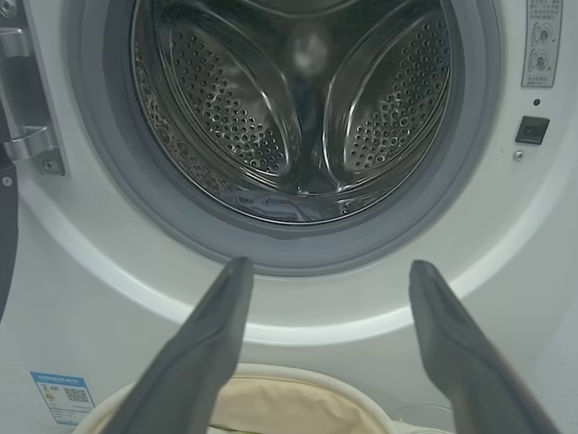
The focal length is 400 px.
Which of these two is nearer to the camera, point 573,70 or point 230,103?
point 573,70

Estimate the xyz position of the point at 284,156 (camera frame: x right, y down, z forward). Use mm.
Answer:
(-7, -107, 723)

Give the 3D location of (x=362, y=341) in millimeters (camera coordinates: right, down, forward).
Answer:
(76, 131, 408)

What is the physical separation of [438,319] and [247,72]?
0.630 meters

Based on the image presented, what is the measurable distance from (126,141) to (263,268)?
16.4 centimetres

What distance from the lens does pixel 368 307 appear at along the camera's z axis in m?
0.407

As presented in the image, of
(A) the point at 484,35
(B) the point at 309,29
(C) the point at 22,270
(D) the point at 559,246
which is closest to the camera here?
(A) the point at 484,35

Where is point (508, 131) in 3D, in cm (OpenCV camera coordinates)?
(17.4, -6.8, 30.0)

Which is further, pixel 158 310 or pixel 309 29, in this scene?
pixel 309 29

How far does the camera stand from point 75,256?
0.391 metres

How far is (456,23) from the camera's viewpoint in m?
0.272

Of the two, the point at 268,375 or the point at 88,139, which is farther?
the point at 268,375

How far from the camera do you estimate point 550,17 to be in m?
0.257

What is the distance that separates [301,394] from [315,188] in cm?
39.9

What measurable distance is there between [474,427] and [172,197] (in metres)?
0.358

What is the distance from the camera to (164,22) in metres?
0.617

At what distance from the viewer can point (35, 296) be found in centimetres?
42.3

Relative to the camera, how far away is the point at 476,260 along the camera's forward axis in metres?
0.360

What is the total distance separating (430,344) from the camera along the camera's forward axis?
0.278 feet

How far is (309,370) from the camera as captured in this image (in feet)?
1.437

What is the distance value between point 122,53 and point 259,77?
0.346 meters

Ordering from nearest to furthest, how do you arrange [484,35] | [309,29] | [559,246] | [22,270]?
[484,35] < [559,246] < [22,270] < [309,29]

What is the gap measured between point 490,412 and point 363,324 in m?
0.361
